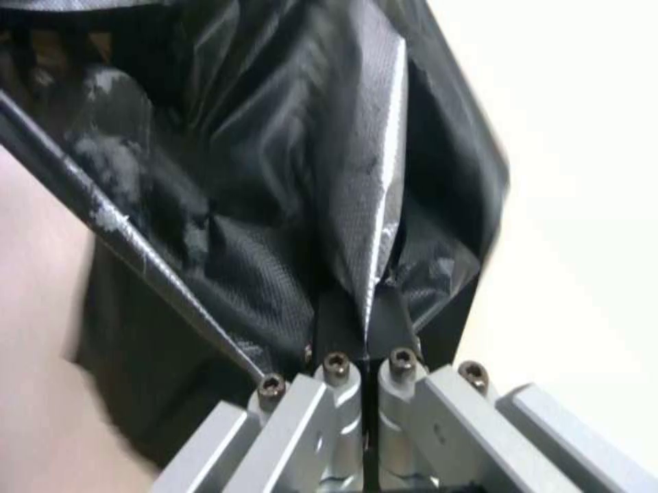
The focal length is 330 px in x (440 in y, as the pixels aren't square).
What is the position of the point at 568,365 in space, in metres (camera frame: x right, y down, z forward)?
(0.164, 0.060, 0.225)

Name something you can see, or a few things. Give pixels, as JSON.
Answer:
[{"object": "film", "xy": [373, 205]}]

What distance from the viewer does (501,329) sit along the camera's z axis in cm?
23.9

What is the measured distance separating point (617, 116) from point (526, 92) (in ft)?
0.17

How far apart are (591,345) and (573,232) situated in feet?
0.19

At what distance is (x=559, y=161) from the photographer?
21.9 cm

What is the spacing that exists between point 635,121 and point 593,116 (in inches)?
0.86

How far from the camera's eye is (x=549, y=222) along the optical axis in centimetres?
22.4

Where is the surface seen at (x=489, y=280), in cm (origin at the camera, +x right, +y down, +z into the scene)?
(11.7, 1.8, 24.1)

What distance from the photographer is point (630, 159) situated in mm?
205

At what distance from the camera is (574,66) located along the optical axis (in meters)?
0.21

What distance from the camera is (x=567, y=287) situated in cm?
22.2

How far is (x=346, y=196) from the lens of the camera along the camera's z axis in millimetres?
124

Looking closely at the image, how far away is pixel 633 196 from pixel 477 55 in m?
0.12

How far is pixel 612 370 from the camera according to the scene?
0.21 meters
